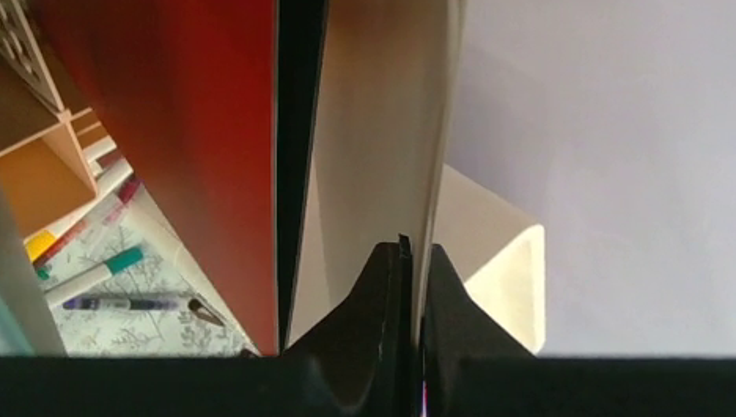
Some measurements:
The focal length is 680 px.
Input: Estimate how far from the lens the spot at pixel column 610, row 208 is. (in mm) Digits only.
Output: 587
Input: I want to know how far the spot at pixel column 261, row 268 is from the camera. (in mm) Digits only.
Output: 226
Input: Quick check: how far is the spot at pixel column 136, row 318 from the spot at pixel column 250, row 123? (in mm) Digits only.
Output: 507
